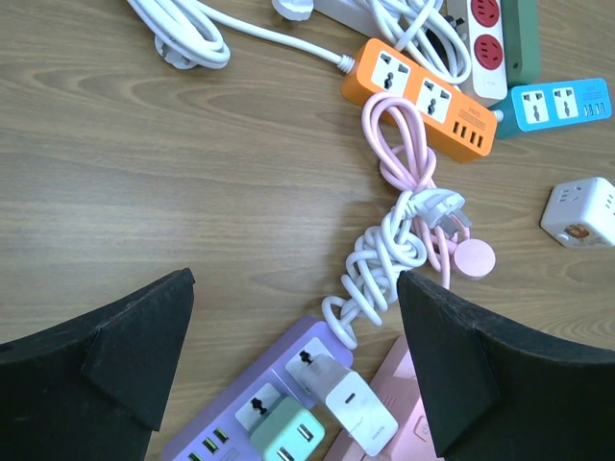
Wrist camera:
Q: If you tore the picture into two strips with a vertical tear separating the white plug adapter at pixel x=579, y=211 from the pink power strip, which strip would the pink power strip be on, the right or left strip? Format: JSON
A: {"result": "left"}
Q: If a pointer landed on the pink power strip when it was meant for the white plug adapter, which direction would correct it, left or right? Format: JSON
A: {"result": "right"}
